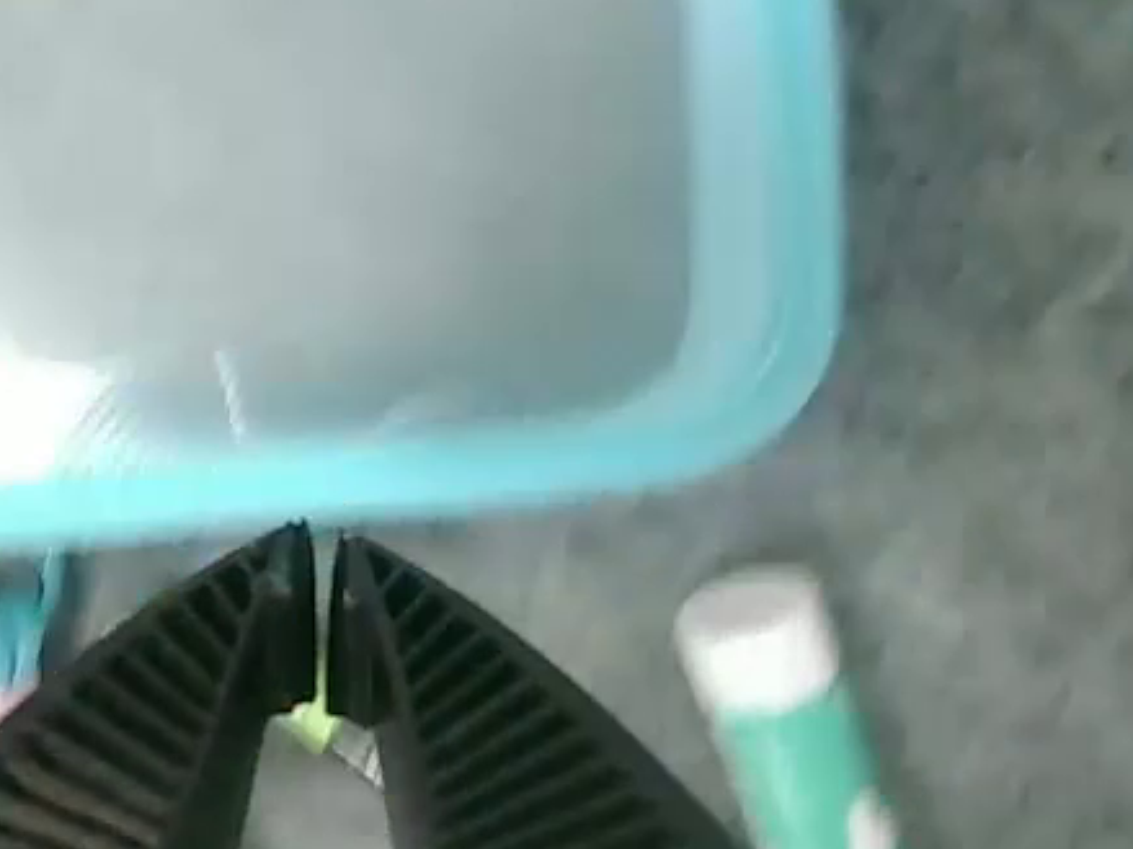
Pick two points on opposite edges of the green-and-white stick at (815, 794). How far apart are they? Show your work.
Actual size ≈ 2.0 cm
Opposite edges: (744, 818), (876, 774)
Size in pixels = √((876 - 744)² + (818 - 774)²) = 139 px
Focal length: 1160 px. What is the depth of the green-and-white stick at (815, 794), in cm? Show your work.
Depth = focal length · actual size / size in pixels = 1160 · 2.0 / 139 = 16.7 cm
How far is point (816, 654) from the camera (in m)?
0.160
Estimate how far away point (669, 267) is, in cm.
16.7
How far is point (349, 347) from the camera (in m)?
0.172
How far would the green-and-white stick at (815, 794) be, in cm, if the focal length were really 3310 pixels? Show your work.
Depth = focal length · actual size / size in pixels = 3310 · 2.0 / 139 = 47.6 cm
